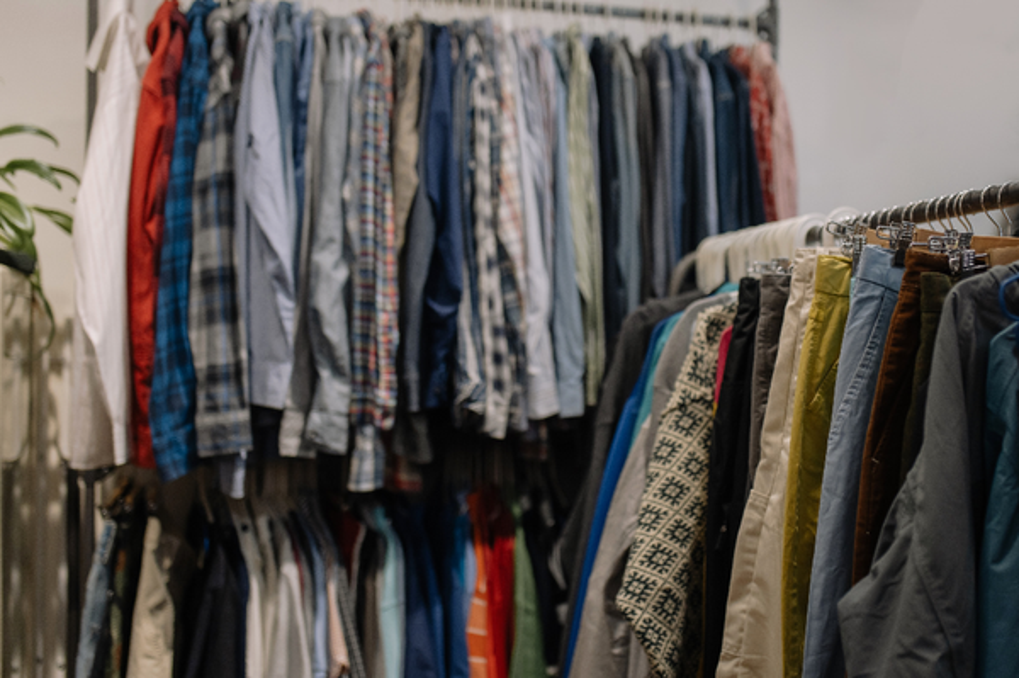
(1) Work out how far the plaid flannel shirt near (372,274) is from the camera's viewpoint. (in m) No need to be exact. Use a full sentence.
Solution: Along the camera's viewing axis, the plaid flannel shirt near (372,274) is 1.68 m out.
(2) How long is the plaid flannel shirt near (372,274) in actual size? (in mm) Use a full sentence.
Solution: Measured end to end, the plaid flannel shirt near (372,274) is approximately 921 mm.
